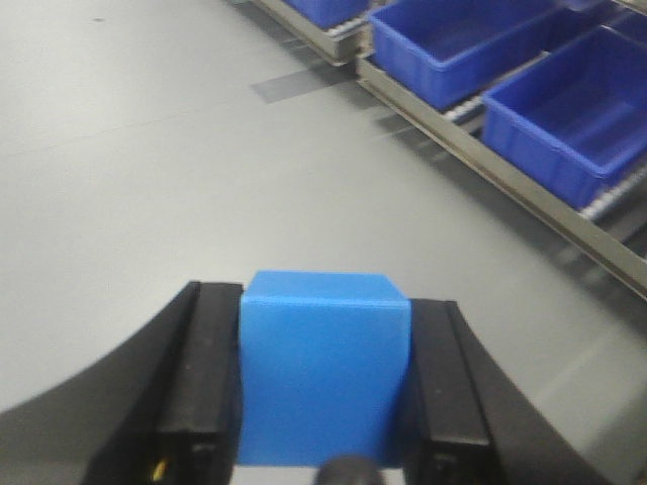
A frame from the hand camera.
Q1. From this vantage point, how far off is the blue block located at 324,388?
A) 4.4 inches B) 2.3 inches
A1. A

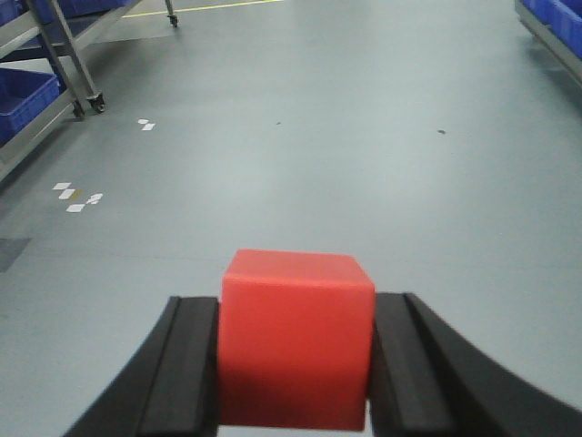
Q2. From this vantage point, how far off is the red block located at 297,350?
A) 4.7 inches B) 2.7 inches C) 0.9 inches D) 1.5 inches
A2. A

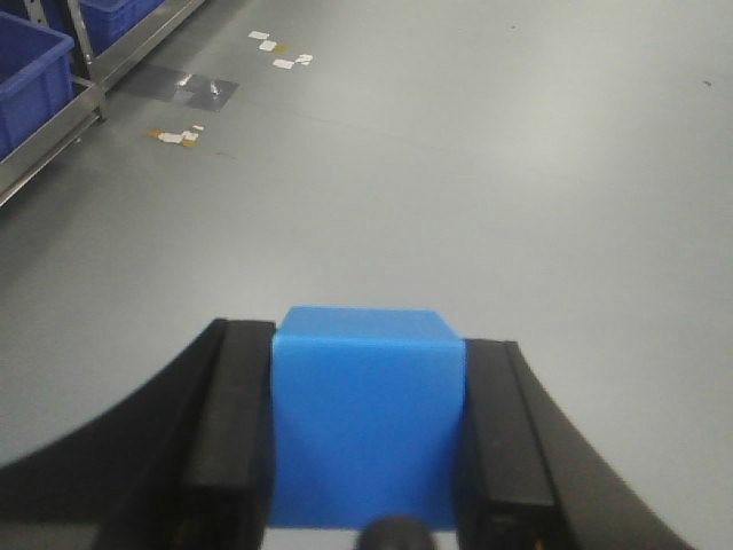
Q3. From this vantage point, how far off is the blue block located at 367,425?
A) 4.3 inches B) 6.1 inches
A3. A

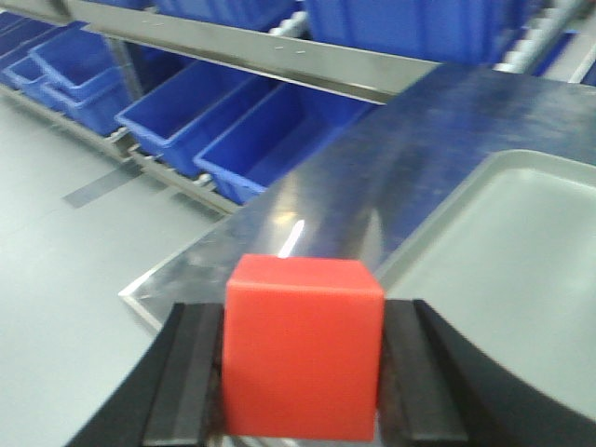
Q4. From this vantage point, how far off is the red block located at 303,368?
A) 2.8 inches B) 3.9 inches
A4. B

